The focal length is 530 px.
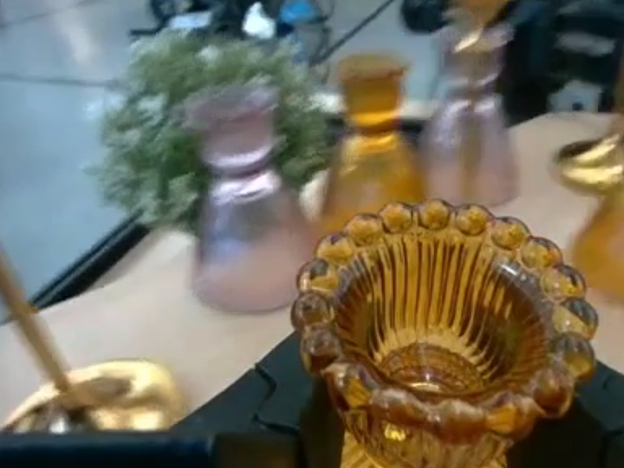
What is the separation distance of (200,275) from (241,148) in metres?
0.067

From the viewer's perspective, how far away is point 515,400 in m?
0.061

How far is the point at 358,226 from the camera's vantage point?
0.080 m

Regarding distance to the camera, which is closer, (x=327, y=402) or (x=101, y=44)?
(x=327, y=402)

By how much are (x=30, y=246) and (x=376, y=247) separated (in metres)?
2.342

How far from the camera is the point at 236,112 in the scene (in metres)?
0.213

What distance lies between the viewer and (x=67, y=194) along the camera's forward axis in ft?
8.105

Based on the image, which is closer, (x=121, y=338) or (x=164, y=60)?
(x=121, y=338)

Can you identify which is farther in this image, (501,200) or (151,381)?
(501,200)

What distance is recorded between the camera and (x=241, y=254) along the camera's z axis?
9.42 inches

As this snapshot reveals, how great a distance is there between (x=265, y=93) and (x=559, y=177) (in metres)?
0.192

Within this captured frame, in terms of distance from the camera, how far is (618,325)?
0.680ft

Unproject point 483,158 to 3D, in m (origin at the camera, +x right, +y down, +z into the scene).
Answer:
(0.098, -0.043, 0.292)

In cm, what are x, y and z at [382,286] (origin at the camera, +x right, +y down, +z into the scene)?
(1.1, 0.8, 8.3)

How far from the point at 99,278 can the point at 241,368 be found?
0.352 meters

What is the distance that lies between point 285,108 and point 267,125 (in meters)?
0.174

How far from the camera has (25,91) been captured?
3.568 metres

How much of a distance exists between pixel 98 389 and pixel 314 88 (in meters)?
0.335

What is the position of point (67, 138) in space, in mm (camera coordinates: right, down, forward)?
(-1289, -506, 2939)

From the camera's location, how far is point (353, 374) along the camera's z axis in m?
0.067

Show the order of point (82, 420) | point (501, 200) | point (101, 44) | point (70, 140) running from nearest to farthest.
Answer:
point (82, 420) → point (501, 200) → point (70, 140) → point (101, 44)

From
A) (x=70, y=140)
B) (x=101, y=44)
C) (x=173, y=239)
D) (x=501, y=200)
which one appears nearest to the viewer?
(x=501, y=200)

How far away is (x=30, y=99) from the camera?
135.11 inches
